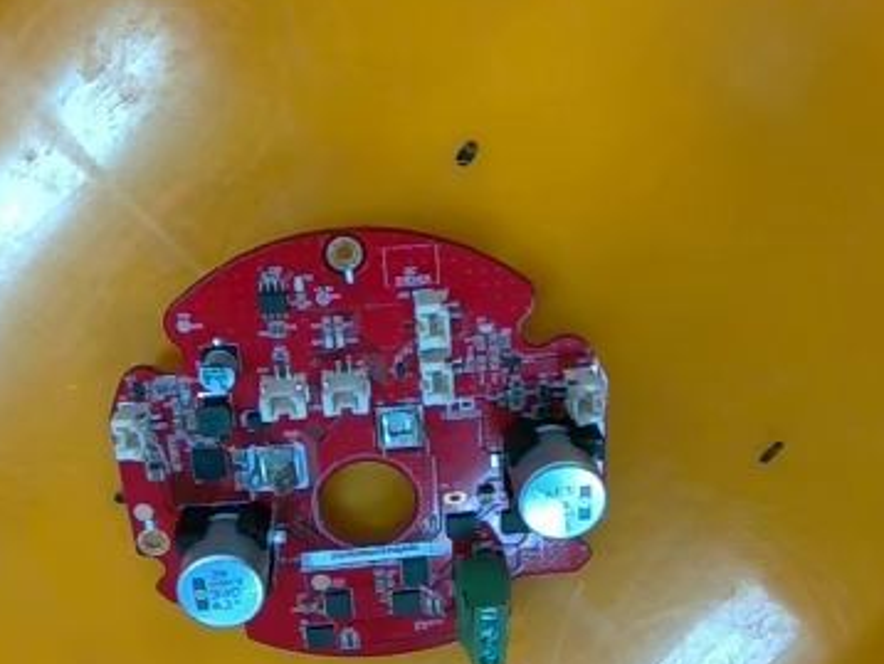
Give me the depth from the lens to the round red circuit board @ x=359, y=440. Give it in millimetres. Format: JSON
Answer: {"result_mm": 180}
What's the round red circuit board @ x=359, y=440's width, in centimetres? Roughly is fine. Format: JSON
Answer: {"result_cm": 9}
